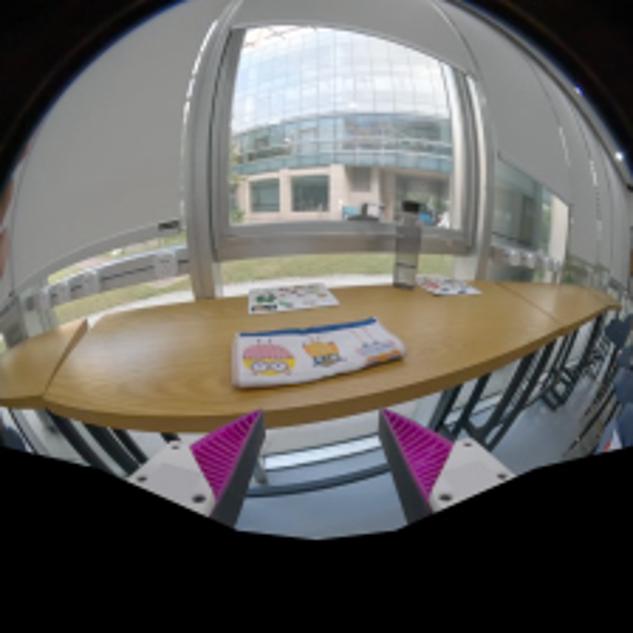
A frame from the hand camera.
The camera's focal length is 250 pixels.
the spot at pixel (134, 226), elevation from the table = 23 cm
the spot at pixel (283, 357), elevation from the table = 2 cm
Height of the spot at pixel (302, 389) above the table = 0 cm
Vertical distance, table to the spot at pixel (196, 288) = 3 cm
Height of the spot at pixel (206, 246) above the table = 14 cm
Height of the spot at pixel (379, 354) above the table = 2 cm
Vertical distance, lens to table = 24 cm
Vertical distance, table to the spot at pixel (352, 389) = 0 cm
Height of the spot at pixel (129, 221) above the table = 25 cm
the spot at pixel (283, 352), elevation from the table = 2 cm
